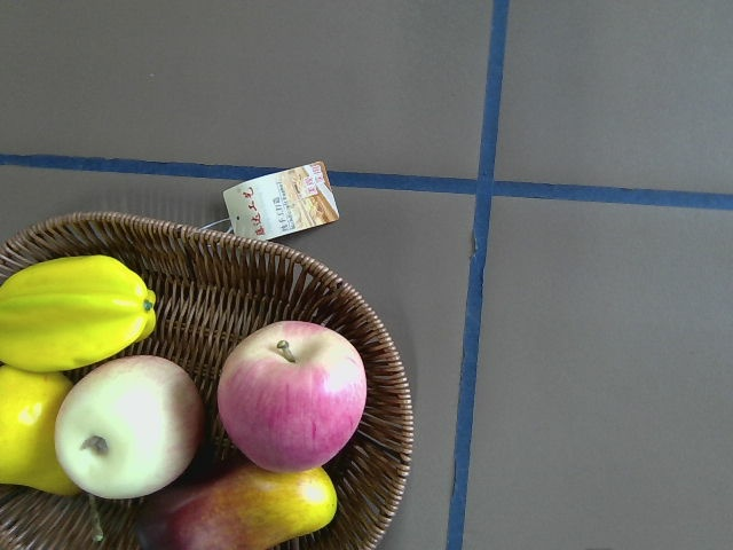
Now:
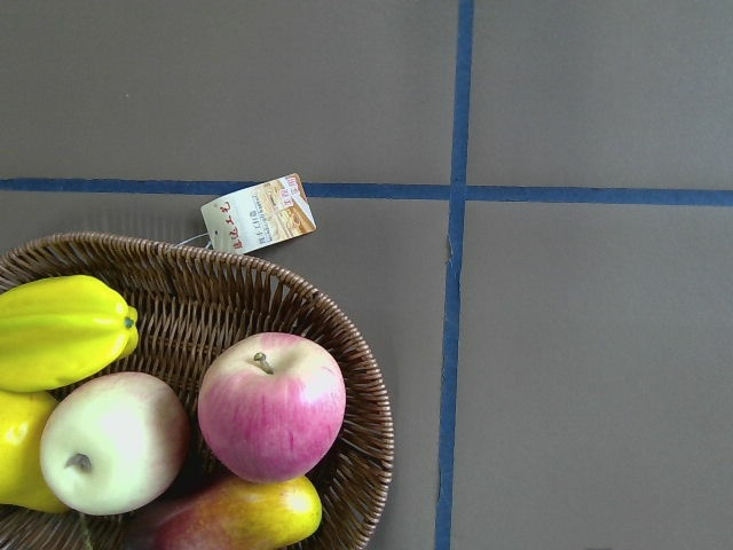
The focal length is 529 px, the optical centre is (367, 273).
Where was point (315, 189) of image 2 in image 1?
[340, 178]
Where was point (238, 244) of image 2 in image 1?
[260, 231]
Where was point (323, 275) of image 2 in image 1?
[345, 265]
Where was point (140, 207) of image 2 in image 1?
[160, 190]
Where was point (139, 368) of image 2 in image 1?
[154, 352]
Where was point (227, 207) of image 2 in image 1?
[250, 193]
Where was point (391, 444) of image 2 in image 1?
[410, 437]
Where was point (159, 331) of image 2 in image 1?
[176, 316]
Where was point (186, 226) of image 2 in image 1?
[207, 210]
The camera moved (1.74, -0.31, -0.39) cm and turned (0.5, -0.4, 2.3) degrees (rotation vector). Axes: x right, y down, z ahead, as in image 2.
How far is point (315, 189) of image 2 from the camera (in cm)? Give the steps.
Match in image 1: (340, 178)
Lens distortion: small
Without the rotation = (340, 178) rotated by (-0.5, 0.4, -2.3) degrees = (340, 184)
Shift in x = 340 − 315 = 25 px
Pixels from centre = 340 − 367 = -27 px
Depth = (focal length × move right − pixels from centre × move ahead) ÷ shift = (529 × 1.74 − (-27) × (-0.39)) ÷ 25 = (920.46 − 10.53) ÷ 25 = 909.93 ÷ 25 = 36.4 cm
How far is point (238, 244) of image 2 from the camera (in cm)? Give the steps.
Match in image 1: (260, 231)
Lens distortion: small
Without the rotation = (260, 231) rotated by (-0.5, 0.4, -2.3) degrees = (262, 240)
Shift in x = 262 − 238 = 24 px
Pixels from centre = 262 − 367 = -105 px
Depth = (focal length × move right − pixels from centre × move ahead) ÷ shift = (529 × 1.74 − (-105) × (-0.39)) ÷ 24 = (920.46 − 40.95) ÷ 24 = 879.51 ÷ 24 = 36.6 cm
